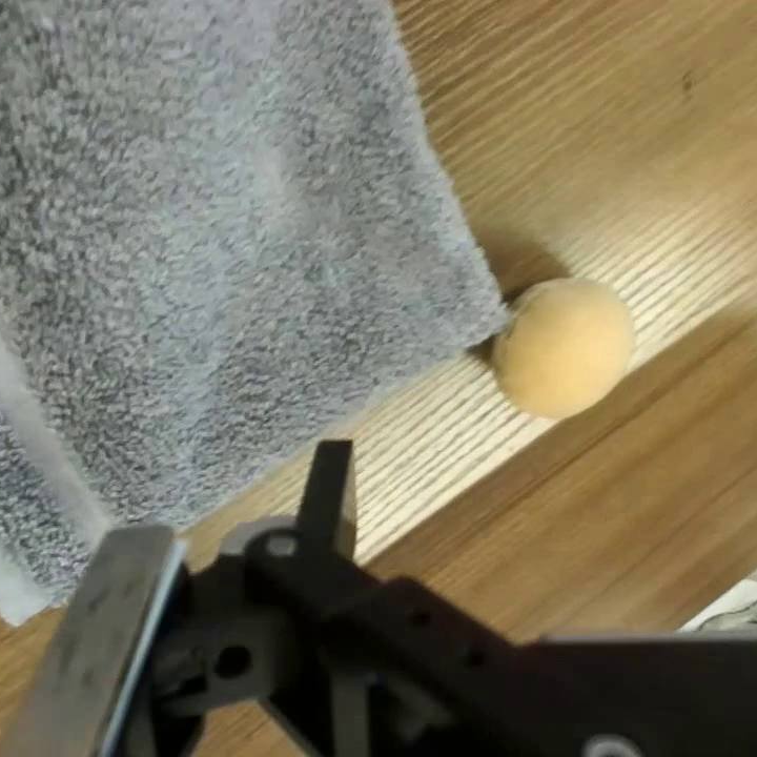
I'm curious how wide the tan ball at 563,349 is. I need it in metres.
~0.051m

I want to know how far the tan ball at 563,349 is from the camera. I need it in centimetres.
~25.3cm

